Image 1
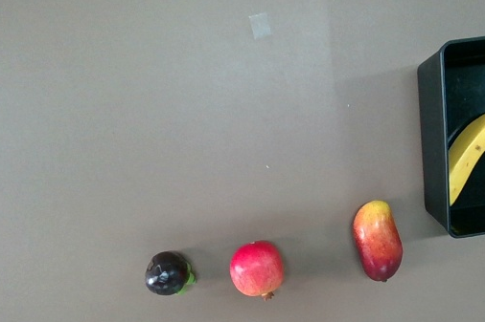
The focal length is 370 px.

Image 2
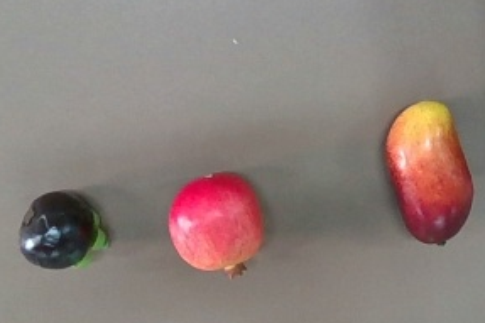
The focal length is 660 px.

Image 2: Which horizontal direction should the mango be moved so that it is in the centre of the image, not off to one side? left
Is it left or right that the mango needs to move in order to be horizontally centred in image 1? left
